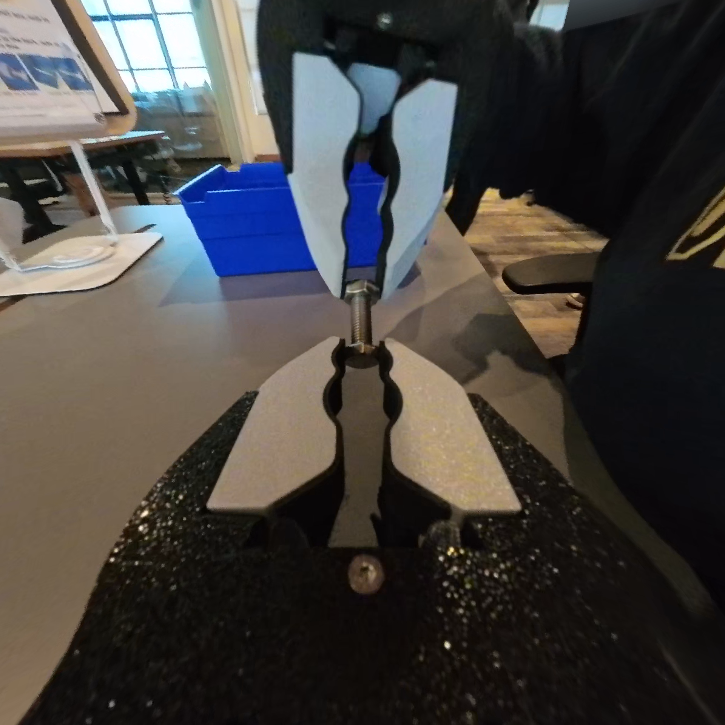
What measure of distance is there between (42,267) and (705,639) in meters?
0.718

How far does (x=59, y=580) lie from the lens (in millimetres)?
147

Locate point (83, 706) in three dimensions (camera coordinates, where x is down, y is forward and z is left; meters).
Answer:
(0.043, 0.038, 0.034)

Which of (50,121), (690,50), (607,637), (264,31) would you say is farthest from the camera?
(50,121)

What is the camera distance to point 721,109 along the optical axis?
0.492ft

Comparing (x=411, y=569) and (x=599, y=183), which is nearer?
(x=411, y=569)

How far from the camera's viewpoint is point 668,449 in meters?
0.132

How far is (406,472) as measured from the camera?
0.071m

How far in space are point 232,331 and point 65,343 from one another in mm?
161

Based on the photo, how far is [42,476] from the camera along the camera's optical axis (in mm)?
190

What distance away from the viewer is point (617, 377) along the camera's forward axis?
161mm

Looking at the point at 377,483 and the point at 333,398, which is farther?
the point at 377,483

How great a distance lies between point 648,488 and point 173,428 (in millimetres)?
278

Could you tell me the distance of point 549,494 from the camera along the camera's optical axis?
0.066 metres

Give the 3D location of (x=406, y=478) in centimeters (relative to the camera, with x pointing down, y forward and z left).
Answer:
(2.7, 6.9, -1.0)

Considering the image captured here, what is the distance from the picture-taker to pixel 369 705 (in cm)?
3.8

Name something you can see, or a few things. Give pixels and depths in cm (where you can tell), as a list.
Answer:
- hex nut [361, 290]: 14.5 cm
- steel bolt [360, 318]: 14.1 cm
- white mat [79, 272]: 42.4 cm
- clear acrylic sign stand [59, 98]
- grey table [118, 372]: 26.4 cm
- blue plastic bin [255, 227]: 36.7 cm

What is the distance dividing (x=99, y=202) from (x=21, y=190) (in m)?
2.215
